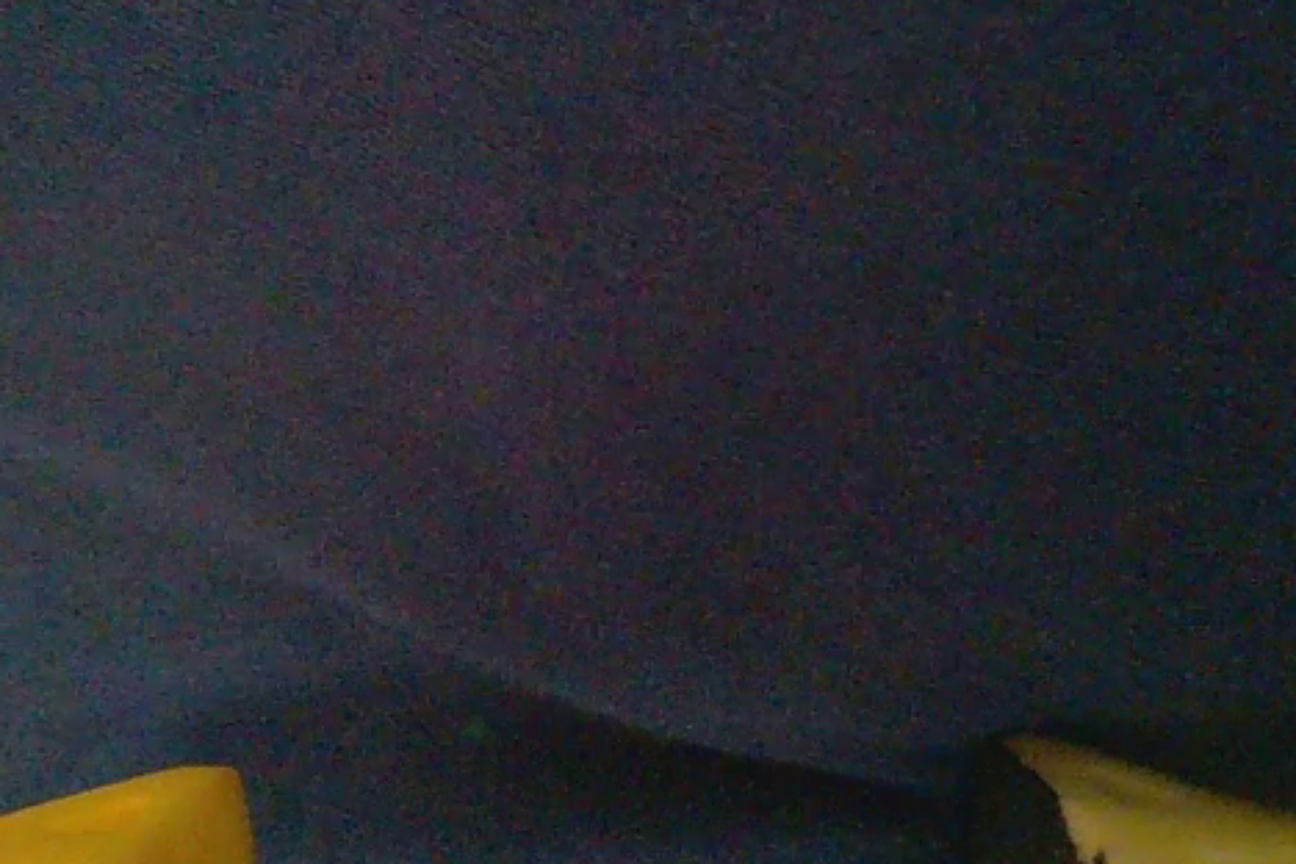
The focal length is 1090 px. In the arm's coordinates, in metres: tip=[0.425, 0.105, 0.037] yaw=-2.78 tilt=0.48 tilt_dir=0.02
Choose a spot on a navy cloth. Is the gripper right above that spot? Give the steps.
Navy cloth: at (638, 275)
Going straight down, the gripper lands at: (655, 731)
Offset right in the picture: about -0.002 m
Offset up in the picture: about 0.043 m
Picture right, in the arm's axes = (cos(yaw), sin(yaw)) = (cos(-2.78), sin(-2.78)) = (-0.935, -0.354)
Picture up, in the arm's axes = (-sin(yaw), cos(yaw)) = (0.354, -0.935)
Move = offset right * picture right + offset up * picture up = -0.002 * (-0.935, -0.354) + 0.043 * (0.354, -0.935) = (0.017, -0.039) m
Goal = tip + move = (0.425, 0.105) + (0.017, -0.039) = (0.442, 0.066) m
Distance to move = sqrt(0.017^2 + (-0.039)^2) = 0.043 m
Lined up (within 0.02 m)? 0.043 >= 0.02, so no
